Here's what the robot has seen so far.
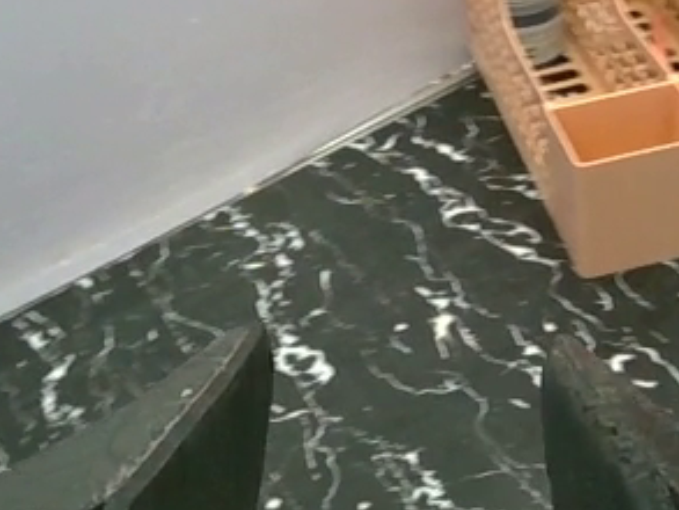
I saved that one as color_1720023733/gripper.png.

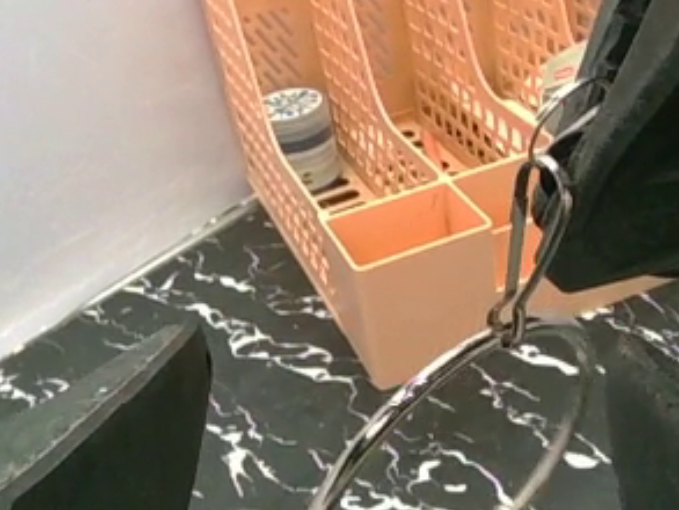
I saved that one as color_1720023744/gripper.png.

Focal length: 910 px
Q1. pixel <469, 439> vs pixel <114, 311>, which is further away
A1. Pixel <114, 311>.

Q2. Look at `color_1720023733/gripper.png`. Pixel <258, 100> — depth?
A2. 70.2 cm.

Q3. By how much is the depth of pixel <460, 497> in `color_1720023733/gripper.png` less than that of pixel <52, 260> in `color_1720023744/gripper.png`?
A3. 22.0 cm.

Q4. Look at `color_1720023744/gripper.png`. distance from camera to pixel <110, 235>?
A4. 70.7 cm.

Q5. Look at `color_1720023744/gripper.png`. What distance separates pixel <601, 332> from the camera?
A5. 54.6 cm.

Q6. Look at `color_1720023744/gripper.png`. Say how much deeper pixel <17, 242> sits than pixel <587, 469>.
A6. 19.8 cm.

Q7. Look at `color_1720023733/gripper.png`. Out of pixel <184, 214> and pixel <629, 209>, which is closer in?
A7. Pixel <629, 209>.

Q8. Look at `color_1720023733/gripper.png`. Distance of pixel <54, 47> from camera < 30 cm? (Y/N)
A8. N.

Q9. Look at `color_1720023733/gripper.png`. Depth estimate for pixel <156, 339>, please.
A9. 59.3 cm.

